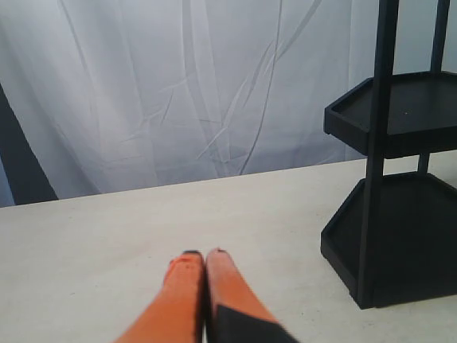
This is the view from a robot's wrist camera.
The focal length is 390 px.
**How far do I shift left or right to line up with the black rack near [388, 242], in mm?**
213 millimeters to the right.

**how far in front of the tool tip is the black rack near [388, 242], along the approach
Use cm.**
29.5 centimeters.

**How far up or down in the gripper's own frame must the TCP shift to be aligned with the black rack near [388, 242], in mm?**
160 millimeters down.

